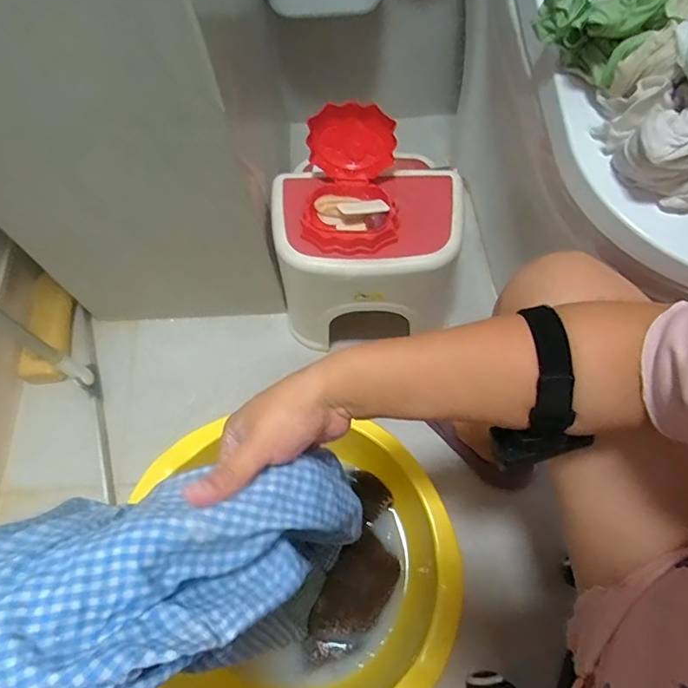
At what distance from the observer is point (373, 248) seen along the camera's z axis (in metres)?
0.673

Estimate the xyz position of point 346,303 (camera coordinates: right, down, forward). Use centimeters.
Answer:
(0.5, -6.1, 74.3)

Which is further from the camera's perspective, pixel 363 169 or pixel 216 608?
pixel 363 169

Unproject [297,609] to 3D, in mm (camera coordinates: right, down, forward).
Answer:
(-60, 347, 648)

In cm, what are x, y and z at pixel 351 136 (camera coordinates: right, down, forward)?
(1.2, -29.0, 69.4)

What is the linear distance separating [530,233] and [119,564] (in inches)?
24.44

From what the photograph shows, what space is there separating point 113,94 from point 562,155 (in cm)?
45.7

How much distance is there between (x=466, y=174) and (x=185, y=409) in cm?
69.4

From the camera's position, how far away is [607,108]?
1.508 ft

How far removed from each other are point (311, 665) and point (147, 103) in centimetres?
68.4

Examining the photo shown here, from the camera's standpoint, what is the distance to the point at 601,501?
1.318ft

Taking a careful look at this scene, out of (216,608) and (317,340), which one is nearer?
(216,608)

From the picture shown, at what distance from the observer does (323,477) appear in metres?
0.351

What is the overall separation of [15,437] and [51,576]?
0.679m

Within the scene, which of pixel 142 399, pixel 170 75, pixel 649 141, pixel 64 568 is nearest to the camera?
pixel 64 568

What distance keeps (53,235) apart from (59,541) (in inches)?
21.00

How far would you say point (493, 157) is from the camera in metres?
0.827

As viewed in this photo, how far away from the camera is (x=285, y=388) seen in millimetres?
320

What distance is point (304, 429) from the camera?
31.7 cm

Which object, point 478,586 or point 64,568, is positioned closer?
point 64,568

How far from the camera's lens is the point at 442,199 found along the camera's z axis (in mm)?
710

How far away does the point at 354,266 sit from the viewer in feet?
2.215

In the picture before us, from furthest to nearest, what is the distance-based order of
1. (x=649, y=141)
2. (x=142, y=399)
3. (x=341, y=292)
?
(x=142, y=399) > (x=341, y=292) > (x=649, y=141)
